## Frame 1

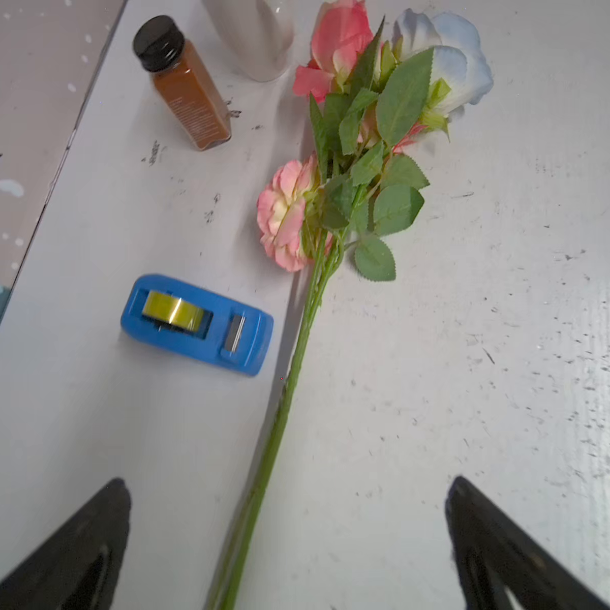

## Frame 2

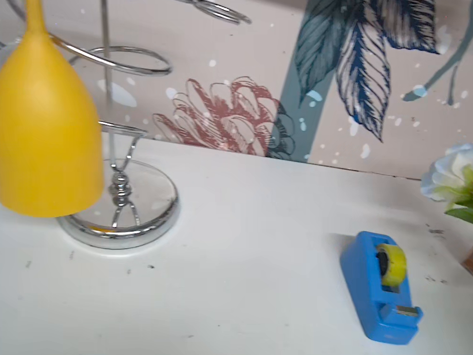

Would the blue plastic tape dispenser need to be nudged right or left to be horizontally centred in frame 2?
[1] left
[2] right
1
